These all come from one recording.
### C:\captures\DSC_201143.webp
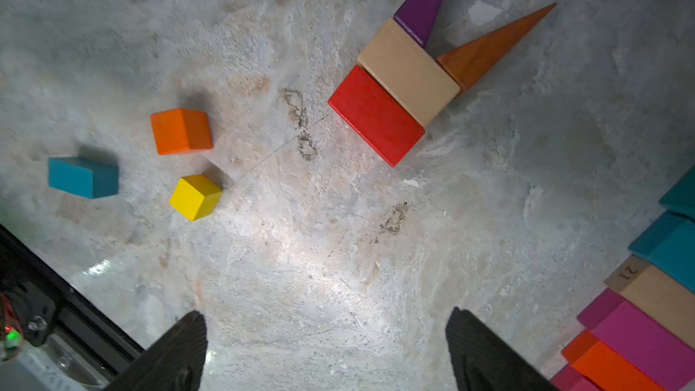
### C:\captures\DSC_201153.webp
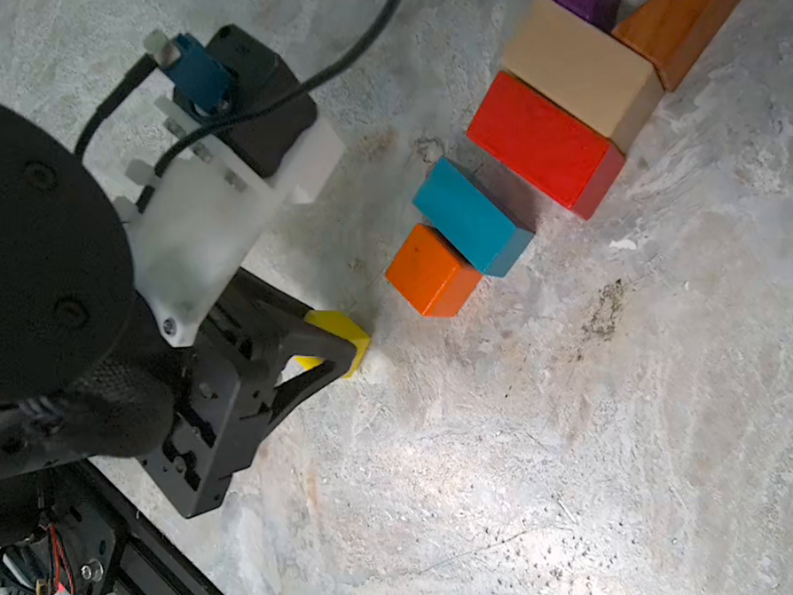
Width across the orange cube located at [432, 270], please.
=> 1.5 inches
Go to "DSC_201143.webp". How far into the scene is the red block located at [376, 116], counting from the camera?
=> 6.6 inches
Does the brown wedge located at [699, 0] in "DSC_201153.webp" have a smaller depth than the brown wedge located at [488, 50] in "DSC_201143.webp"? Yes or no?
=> no
